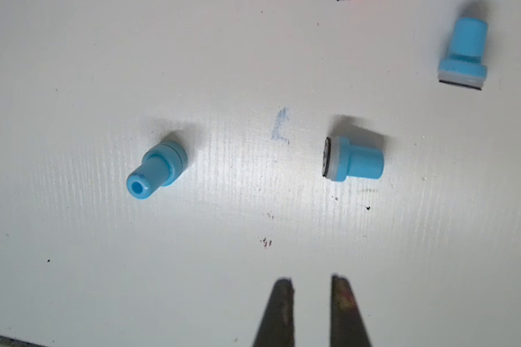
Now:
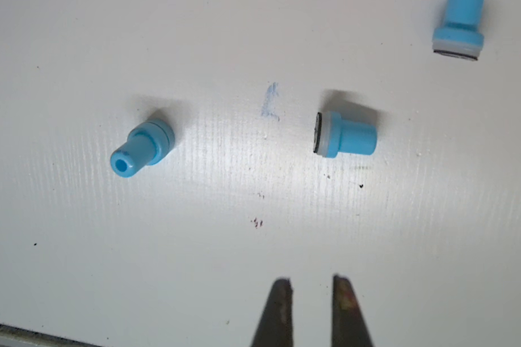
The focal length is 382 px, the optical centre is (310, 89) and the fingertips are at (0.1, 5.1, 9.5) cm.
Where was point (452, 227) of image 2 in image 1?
[457, 248]
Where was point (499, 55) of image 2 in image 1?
[503, 84]
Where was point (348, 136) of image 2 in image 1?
[356, 161]
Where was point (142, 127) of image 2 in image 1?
[156, 150]
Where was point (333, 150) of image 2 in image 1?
[341, 174]
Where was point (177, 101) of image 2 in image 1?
[191, 124]
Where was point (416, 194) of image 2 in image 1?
[421, 216]
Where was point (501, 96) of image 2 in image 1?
[505, 123]
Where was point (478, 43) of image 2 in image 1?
[482, 74]
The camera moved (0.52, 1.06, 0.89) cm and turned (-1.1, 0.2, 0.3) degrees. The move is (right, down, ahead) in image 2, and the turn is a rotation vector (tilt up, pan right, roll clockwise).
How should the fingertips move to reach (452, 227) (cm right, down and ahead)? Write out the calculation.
Same point in image 1: (457, 248)
Lens distortion: small
Corrected for the turn = (457, 248) rotated by (1.1, -0.2, -0.3) degrees = (455, 238)
Shift in y = 238 - 227 = 11 px
Pixels from centre = 238 - 89 = 149 px
Depth = (focal length × move down - pixels from centre × move ahead) / shift = (382 × 1.06 - 149 × 0.89) / 11 = (404.92 - 132.61) / 11 = 272.31 / 11 = 24.8 cm
Right of the camera ≈ 9.2 cm
Down from the camera ≈ 8.3 cm
From the fingertips = (right, down, depth) - fingertips = (9.2, 8.3, 24.8) - (0.1, 5.1, 9.5) = (9.1, 3.2, 15.3) cm
Between the fingers? no
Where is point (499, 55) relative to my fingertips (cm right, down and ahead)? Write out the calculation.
Same point in image 1: (503, 84)
Lens distortion: small, but non-square pixels can throw off triangulation
Depth by eye ≈ 22.0 cm
Right of the camera ≈ 10.9 cm
Down from the camera ≈ -1.8 cm
From the fingertips = (right, down, depth) - fingertips = (10.9, -1.8, 22.0) - (0.1, 5.1, 9.5) = (10.8, -6.9, 12.5) cm
Between the fingers? no
